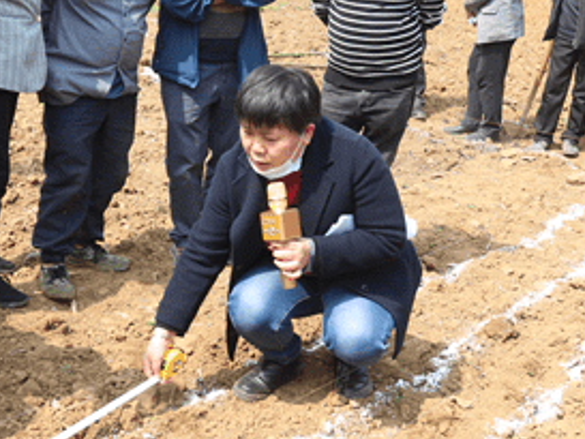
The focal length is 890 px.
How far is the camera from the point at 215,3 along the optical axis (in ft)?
13.6

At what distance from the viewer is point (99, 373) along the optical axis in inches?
138

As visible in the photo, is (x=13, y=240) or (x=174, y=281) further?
(x=13, y=240)

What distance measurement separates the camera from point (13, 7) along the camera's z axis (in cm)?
362

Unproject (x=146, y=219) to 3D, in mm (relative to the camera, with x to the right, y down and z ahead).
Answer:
(-850, -1, 5141)

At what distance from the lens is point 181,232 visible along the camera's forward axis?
448 centimetres

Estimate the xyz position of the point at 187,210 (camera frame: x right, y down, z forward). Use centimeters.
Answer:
(-52, -4, 439)

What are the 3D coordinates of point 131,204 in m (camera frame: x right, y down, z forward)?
(-0.97, -0.09, 5.30)

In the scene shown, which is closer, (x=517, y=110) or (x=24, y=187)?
(x=24, y=187)

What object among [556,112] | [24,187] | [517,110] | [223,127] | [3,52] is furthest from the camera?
[517,110]

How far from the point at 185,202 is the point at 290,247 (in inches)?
62.7

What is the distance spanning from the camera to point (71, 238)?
4.07 metres

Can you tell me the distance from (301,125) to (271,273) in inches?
25.5

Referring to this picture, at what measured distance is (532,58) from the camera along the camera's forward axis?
10.5 metres

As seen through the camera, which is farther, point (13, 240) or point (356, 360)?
point (13, 240)

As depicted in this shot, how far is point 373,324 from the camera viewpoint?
3085mm

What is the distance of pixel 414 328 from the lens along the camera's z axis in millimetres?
4023

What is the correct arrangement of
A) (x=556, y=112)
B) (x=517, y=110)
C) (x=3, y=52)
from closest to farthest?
(x=3, y=52) → (x=556, y=112) → (x=517, y=110)

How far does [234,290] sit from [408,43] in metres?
1.77

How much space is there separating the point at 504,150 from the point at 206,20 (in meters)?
3.51

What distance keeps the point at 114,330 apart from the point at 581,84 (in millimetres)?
4446

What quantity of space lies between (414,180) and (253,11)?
7.67ft

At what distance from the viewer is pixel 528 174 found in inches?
252
